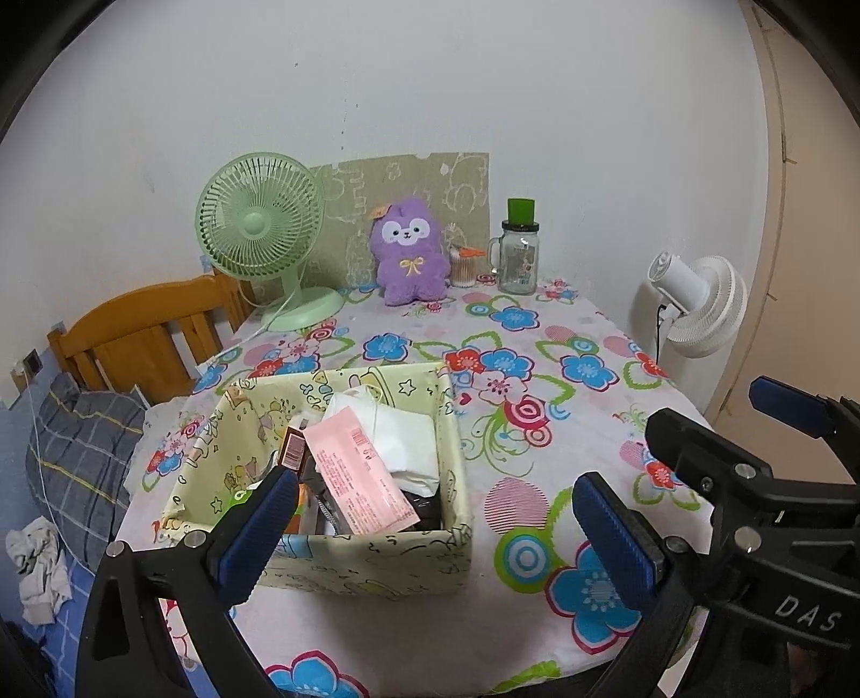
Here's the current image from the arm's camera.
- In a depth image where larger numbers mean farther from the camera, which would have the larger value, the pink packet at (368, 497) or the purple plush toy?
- The purple plush toy
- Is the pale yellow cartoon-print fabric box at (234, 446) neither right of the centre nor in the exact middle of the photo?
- Yes
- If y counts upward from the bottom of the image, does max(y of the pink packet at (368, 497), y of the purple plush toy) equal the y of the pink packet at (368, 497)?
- No
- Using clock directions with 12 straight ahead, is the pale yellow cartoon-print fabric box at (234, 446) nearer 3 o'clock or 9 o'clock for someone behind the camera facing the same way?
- 9 o'clock
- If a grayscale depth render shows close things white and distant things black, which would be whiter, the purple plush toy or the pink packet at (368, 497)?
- The pink packet
